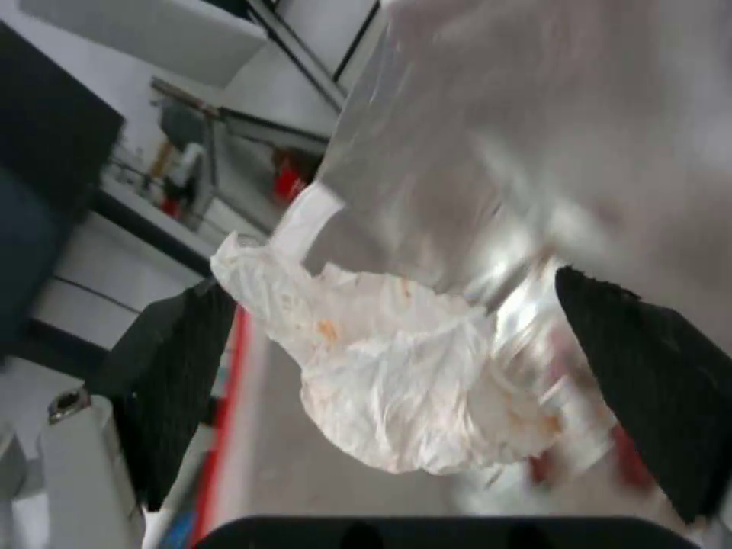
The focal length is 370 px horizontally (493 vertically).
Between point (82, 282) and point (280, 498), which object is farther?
point (82, 282)

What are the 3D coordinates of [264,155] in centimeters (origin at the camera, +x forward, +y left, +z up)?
(277.2, 76.6, 67.3)

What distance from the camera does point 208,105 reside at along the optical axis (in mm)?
2433

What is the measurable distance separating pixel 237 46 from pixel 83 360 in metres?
1.020

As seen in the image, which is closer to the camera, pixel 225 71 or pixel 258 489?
pixel 258 489

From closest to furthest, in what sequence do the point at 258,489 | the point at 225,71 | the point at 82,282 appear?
the point at 258,489, the point at 82,282, the point at 225,71

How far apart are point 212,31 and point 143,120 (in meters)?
1.353

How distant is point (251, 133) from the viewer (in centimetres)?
250.5

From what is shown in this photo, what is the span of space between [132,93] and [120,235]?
1459 millimetres

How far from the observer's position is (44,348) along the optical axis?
640mm

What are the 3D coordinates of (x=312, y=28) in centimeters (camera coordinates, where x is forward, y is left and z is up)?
(249.9, 36.8, 125.0)

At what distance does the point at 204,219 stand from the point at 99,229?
519 mm

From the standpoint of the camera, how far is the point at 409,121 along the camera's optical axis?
0.959 ft

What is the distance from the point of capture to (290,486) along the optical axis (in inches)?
9.73

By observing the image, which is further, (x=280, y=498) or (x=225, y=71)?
(x=225, y=71)

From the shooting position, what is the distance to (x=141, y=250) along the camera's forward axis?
1215 millimetres

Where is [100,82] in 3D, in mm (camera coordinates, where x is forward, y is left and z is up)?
(2160, 1561, 847)

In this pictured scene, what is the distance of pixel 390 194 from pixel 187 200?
1683mm

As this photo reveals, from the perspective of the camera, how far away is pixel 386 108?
0.287 meters

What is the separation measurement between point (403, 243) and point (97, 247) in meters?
1.085

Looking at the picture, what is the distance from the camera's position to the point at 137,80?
2.243m

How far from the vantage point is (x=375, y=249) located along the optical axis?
32.4 cm

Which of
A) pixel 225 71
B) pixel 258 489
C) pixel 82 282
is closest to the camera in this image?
pixel 258 489
